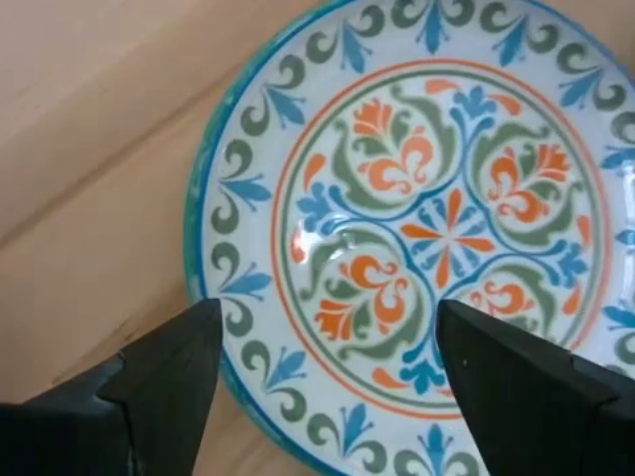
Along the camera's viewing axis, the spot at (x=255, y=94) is 163 millimeters out.
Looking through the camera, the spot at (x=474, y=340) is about 90 millimeters away.
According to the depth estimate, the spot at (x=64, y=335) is 171 millimeters from the camera.
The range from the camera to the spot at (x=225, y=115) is 160 millimeters.
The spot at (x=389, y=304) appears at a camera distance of 181 millimeters.
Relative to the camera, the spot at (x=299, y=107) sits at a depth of 170 millimeters.
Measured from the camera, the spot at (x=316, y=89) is 171 millimeters away.
